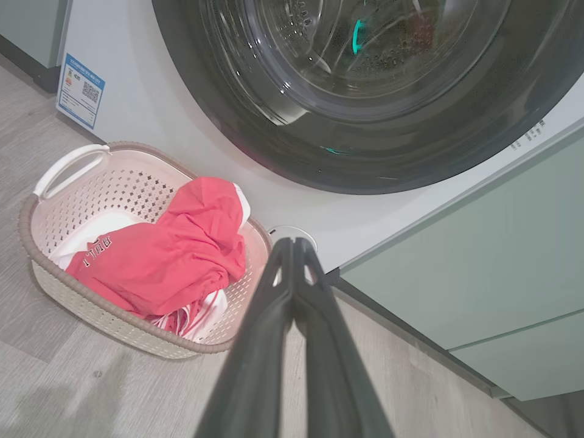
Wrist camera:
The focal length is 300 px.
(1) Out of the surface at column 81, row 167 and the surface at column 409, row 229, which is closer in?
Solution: the surface at column 81, row 167
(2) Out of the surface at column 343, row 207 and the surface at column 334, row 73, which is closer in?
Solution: the surface at column 334, row 73
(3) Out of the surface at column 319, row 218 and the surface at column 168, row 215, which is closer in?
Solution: the surface at column 168, row 215
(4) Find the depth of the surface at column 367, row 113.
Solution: 43.8 centimeters
